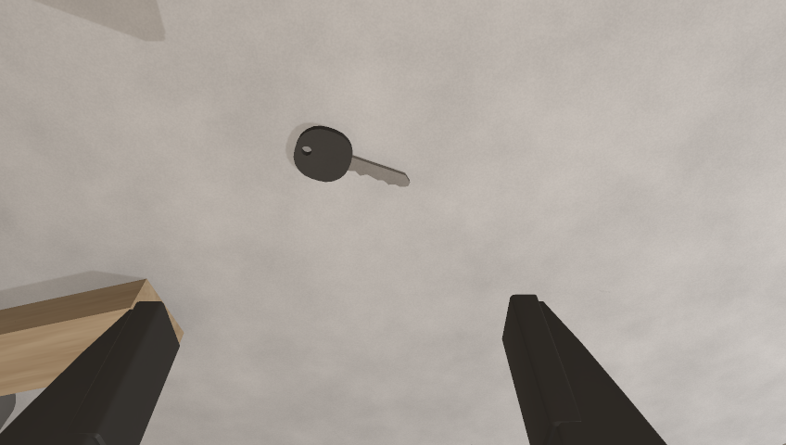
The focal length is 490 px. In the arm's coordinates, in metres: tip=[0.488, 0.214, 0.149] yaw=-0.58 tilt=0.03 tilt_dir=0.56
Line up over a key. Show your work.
Key: at (337, 158)
Spot straight below the gripper: (352, 141)
Gap right in the image ≈ -0.006 m
Gap up in the image ≈ -0.006 m
Image right, in the arm's axes = (cos(yaw), sin(yaw)) = (cos(-0.58), sin(-0.58)) = (0.836, -0.548)
Image up, in the arm's axes = (-sin(yaw), cos(yaw)) = (0.548, 0.836)
Move = gap right * image right + gap up * image up = -0.006 * (0.836, -0.548) + (-0.006) * (0.548, 0.836) = (-0.008, -0.002) m
Target = tip + move = (0.488, 0.214) + (-0.008, -0.002) = (0.480, 0.212) m
Distance to move = sqrt((-0.008)^2 + (-0.002)^2) = 0.008 m
Lined up before the move (within 0.02 m)? 0.008 < 0.02, so yes
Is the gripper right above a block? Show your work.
Block: at (61, 332)
Spot straight below the gripper: (352, 141)
Gap right in the image ≈ -0.132 m
Gap up in the image ≈ -0.082 m
Image right, in the arm's axes = (cos(yaw), sin(yaw)) = (cos(-0.58), sin(-0.58)) = (0.836, -0.548)
Image up, in the arm's axes = (-sin(yaw), cos(yaw)) = (0.548, 0.836)
Move = gap right * image right + gap up * image up = -0.132 * (0.836, -0.548) + (-0.082) * (0.548, 0.836) = (-0.155, 0.004) m
Target = tip + move = (0.488, 0.214) + (-0.155, 0.004) = (0.333, 0.218) m
Distance to move = sqrt((-0.155)^2 + 0.004^2) = 0.155 m
Lined up (within 0.02 m)? 0.155 >= 0.02, so no
